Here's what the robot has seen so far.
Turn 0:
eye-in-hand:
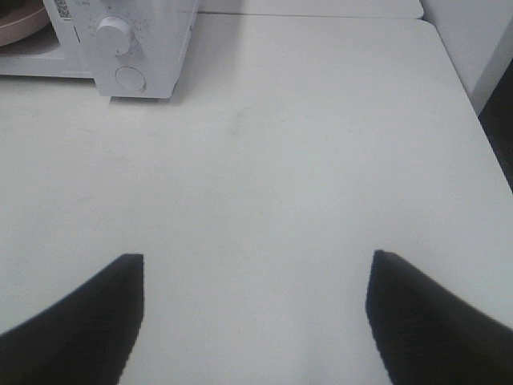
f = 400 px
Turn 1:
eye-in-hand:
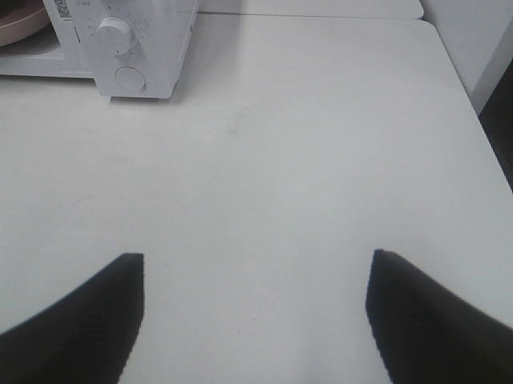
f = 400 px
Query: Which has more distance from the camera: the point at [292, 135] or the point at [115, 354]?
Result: The point at [292, 135] is further.
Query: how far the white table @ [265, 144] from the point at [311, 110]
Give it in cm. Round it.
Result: Close to 9 centimeters.
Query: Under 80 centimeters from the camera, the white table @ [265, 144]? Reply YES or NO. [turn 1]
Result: YES
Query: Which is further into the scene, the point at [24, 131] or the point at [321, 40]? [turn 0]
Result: The point at [321, 40], I'd say.
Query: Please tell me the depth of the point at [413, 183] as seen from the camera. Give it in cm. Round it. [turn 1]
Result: Maybe 45 centimeters.
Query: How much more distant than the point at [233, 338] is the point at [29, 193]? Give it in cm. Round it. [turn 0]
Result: The point at [29, 193] is farther by 10 centimeters.
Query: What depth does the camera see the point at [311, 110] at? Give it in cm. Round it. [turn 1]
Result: Around 53 centimeters.
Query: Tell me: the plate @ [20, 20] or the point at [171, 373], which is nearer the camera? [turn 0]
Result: The point at [171, 373], I think.
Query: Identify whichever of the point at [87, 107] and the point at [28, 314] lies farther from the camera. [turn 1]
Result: The point at [87, 107], it's more distant.
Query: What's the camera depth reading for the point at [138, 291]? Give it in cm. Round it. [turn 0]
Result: Its depth is about 11 centimeters.
